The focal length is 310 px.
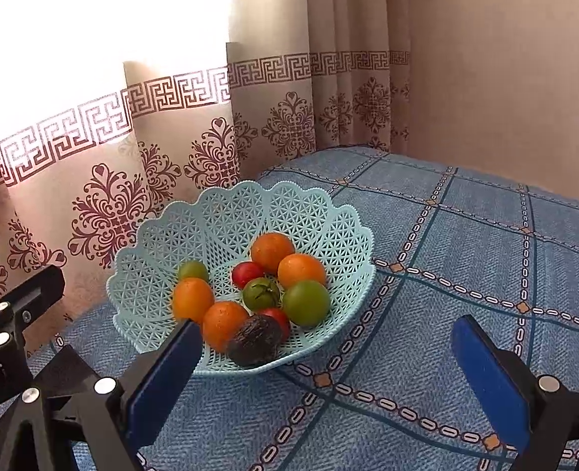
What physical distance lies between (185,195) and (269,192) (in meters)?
0.203

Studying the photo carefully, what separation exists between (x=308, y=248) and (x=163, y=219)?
0.479ft

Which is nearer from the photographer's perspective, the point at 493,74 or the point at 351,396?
the point at 351,396

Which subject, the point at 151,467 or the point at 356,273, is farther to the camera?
the point at 356,273

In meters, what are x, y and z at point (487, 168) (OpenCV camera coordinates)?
(0.692, -0.236, 0.912)

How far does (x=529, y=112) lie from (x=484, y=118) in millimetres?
166

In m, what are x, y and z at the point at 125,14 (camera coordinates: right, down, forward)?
(-0.211, -0.263, 0.267)

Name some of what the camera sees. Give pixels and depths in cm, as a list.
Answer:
- pale blue lattice basket (228, 221): 32.0 cm
- blue cloth (505, 282): 23.5 cm
- green tomato (306, 302): 20.8 cm
- orange (223, 324): 20.3 cm
- dark wrinkled fruit (256, 340): 17.4 cm
- red tomato (247, 274): 25.5 cm

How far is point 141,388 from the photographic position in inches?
2.73

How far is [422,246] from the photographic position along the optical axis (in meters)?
0.286

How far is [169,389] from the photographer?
0.269 feet

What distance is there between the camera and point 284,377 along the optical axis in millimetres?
198

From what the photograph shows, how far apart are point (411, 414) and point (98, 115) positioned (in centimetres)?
37.1

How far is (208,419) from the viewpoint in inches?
6.87

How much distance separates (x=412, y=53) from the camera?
0.870 metres

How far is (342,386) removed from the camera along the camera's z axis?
187mm

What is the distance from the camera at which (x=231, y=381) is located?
197 millimetres

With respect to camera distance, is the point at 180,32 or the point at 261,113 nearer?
the point at 180,32
